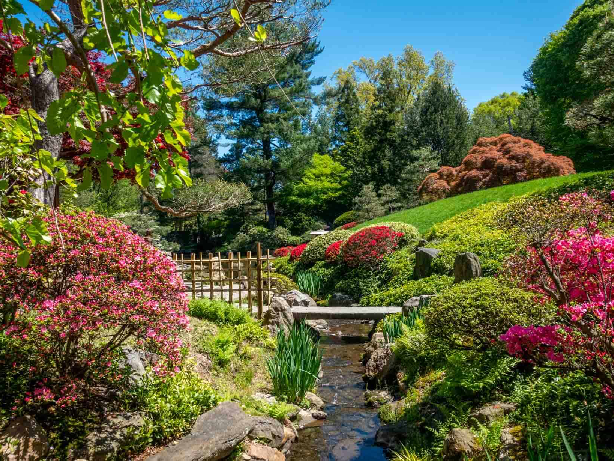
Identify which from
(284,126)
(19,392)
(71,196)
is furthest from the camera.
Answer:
(284,126)

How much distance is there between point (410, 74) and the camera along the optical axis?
35.2m

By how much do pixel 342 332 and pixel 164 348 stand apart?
6718 millimetres

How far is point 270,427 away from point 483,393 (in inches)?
92.1

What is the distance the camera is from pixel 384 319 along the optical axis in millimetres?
7853

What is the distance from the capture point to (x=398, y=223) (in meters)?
14.8

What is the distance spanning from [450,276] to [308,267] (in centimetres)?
738

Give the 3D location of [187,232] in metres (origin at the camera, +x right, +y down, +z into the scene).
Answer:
(-9.39, 0.19, 32.49)

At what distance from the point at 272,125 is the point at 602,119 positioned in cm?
1843

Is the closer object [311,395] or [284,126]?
[311,395]

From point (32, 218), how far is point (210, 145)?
28.9m

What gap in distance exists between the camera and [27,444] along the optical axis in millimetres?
3372

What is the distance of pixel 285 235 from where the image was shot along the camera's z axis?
25668 mm

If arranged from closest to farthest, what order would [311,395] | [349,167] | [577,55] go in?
[311,395] → [577,55] → [349,167]

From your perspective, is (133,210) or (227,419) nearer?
(227,419)

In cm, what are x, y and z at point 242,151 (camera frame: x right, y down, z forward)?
(-422, -521, 2700)

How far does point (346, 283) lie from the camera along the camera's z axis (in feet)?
42.4

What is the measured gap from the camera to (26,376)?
388 cm

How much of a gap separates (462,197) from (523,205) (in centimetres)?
1459

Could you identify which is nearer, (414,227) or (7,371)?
(7,371)

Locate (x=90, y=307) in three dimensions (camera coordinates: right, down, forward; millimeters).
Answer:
(-1855, 657, 3568)

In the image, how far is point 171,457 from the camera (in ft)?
11.8

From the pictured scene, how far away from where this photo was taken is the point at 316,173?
1165 inches
